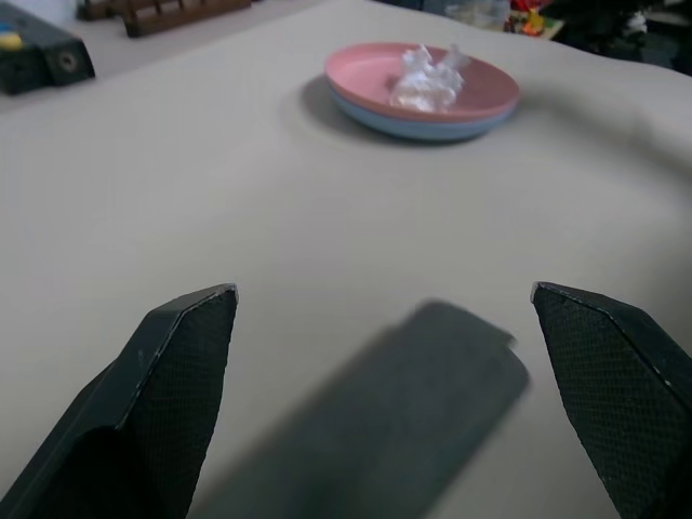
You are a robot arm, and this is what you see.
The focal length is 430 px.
1. How much distance separates the camera from pixel <409, 351>? Tell me briefly.
I'd estimate 0.215 m.
2. How much depth separates pixel <435, 422> from pixel <416, 62>? Tell me briefly.
The gap is 0.247 m.
3. What depth does the camera see pixel <56, 40> at? Tell me briefly.
Pixel <56, 40> sits about 0.430 m away.
4. Taking pixel <601, 351> as the closer one, how much farther is pixel <333, 394>? Tell me briefly.
About 0.125 m.
5. Say the depth of pixel <210, 402>. Tell me briefly.
I'd say 0.081 m.
